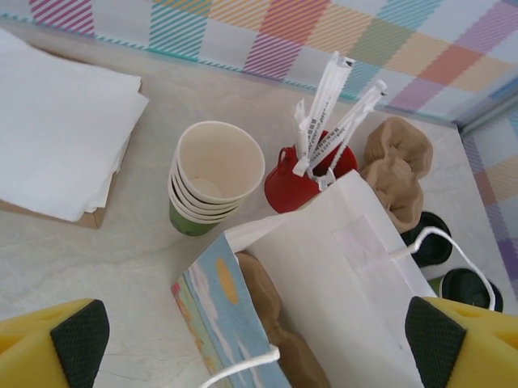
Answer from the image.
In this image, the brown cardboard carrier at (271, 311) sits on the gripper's right.
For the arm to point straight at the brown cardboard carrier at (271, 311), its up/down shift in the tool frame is 0.228 m down.
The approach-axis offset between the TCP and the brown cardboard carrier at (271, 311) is 0.220 m.
